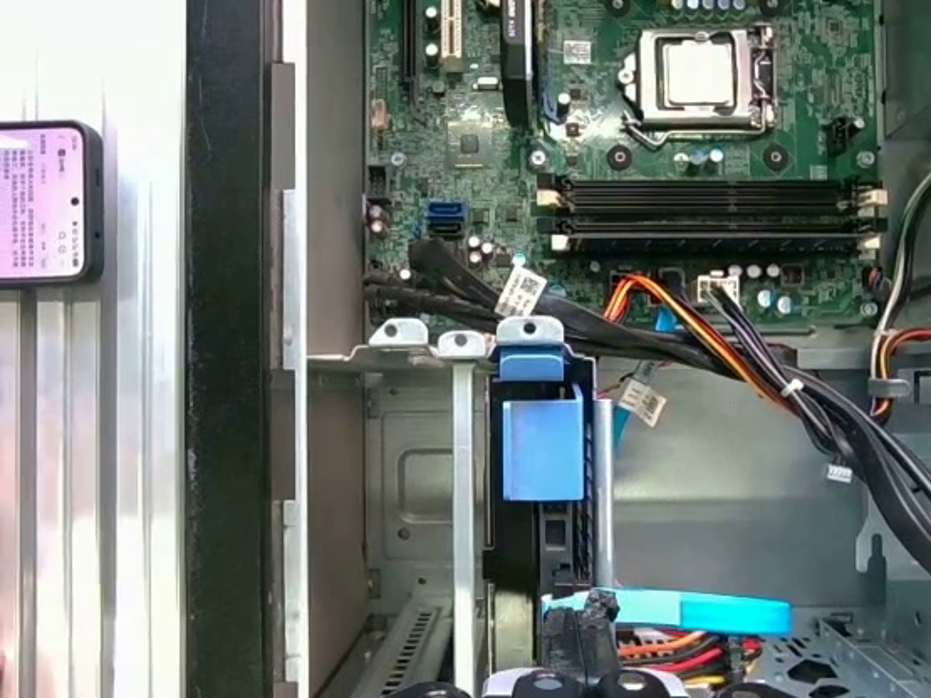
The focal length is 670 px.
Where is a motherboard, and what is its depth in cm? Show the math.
Position in the image: (582, 125)
Edges: (369, 147), (878, 147)
Size in the image = 878 - 369 = 509 px
Real size ≈ 24.6 cm
Distance from the camera = focal length × real size / size in the image = 670 × 24.6 / 509 = 32.4 cm
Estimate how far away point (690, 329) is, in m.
0.27
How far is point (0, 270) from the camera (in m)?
0.32
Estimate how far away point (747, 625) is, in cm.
17.0
